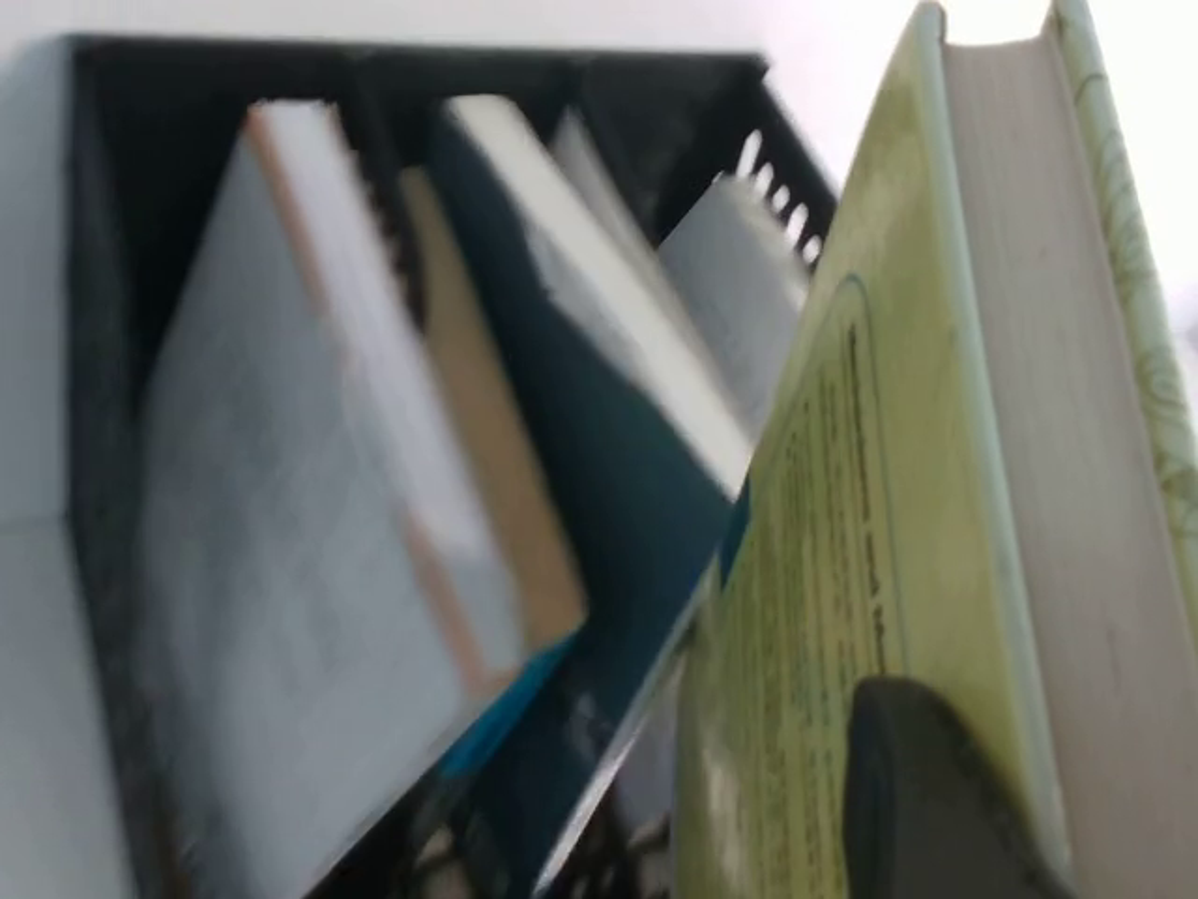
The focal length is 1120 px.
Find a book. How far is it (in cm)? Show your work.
Position in the image: (334, 618)
Edges: (232, 152), (368, 826)
Size in the image = √((368 − 232)² + (826 − 152)²) = 688 px
Actual size ≈ 20.9 cm
Depth = focal length × actual size / size in the image = 1120 × 20.9 / 688 = 34.0 cm
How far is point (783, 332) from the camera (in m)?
0.428
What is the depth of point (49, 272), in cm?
40.4
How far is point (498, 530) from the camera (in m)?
0.325
